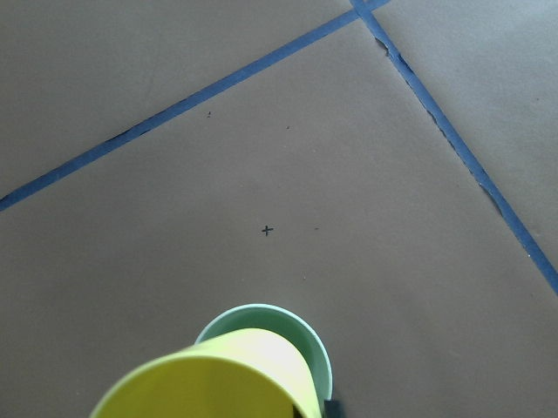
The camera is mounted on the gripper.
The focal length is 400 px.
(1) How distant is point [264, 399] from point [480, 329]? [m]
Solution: 0.194m
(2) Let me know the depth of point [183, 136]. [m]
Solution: 0.322m
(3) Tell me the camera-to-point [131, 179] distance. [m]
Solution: 0.315m
